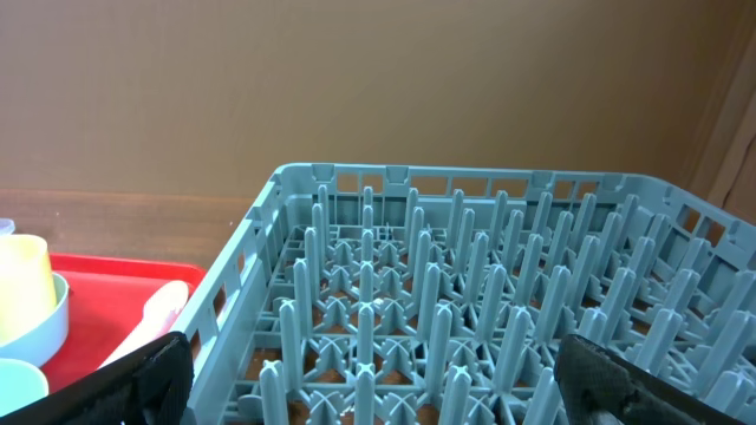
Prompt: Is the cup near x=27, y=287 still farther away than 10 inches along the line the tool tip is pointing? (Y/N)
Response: N

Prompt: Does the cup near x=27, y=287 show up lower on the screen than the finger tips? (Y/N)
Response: N

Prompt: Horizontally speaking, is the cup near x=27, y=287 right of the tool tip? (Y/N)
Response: N

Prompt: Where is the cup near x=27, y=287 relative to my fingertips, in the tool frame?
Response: left 10.3 inches, down 3.9 inches, forward 6.4 inches

